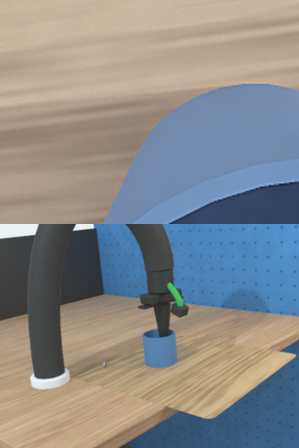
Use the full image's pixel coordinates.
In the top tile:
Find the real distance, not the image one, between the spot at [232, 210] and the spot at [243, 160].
Roughly 7.9 centimetres in a straight line.
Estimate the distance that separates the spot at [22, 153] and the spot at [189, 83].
They're about 5.8 centimetres apart.
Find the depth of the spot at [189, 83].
It's roughly 12.7 centimetres from the lens.
